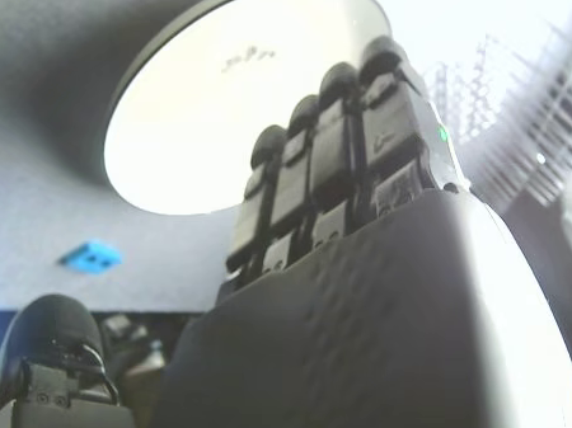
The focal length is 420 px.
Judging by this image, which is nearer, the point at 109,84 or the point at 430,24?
the point at 109,84

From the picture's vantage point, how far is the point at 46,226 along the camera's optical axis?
0.923 feet

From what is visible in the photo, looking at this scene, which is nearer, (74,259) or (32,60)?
(32,60)

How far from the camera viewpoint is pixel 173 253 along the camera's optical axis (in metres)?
0.423

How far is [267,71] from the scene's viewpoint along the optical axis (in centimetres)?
25.8

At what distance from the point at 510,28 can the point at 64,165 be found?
0.398 m

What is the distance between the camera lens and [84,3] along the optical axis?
6.64 inches

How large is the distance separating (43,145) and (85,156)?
0.027 m

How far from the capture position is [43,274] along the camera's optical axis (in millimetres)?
331

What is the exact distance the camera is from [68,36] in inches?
6.96

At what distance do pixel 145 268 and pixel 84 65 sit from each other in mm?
264

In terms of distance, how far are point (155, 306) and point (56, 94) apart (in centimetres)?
38.6

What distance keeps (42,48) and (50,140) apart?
5.9 cm

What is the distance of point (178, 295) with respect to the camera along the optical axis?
54.4 centimetres

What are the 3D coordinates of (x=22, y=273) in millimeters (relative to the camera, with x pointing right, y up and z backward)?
(-201, -46, -313)

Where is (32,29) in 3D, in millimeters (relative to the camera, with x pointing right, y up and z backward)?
(-105, 76, -166)

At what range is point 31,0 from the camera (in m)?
0.156

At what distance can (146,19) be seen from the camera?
19.0 centimetres

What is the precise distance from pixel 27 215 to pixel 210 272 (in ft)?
0.942

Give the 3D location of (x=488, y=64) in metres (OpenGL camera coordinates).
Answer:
(0.206, 0.153, -0.429)
